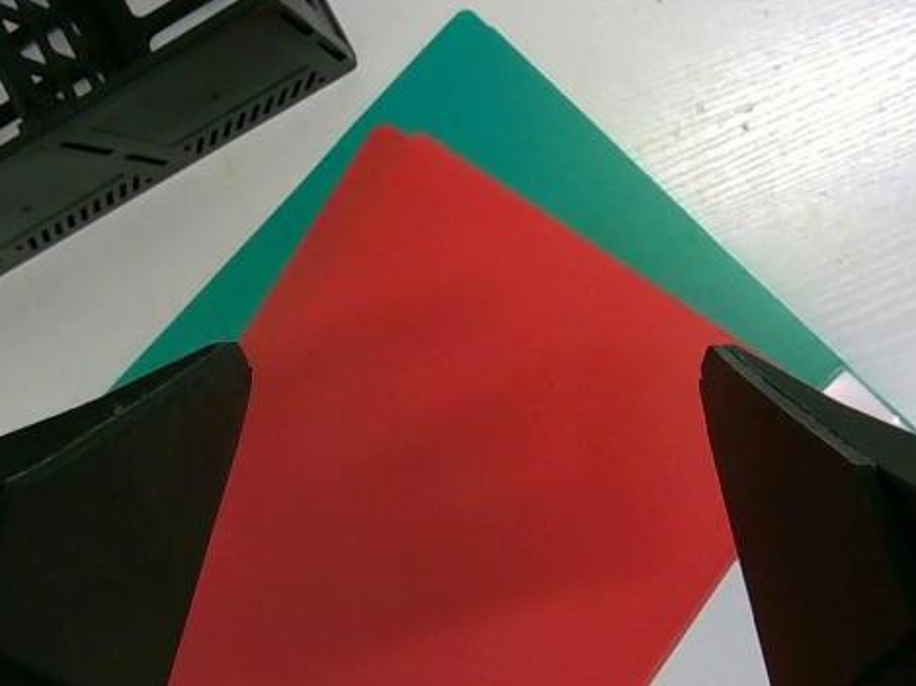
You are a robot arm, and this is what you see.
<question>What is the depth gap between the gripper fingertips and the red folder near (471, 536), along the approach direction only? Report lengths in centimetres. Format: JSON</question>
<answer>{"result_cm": 2.4}</answer>
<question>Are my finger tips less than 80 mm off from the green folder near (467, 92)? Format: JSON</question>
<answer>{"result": false}</answer>
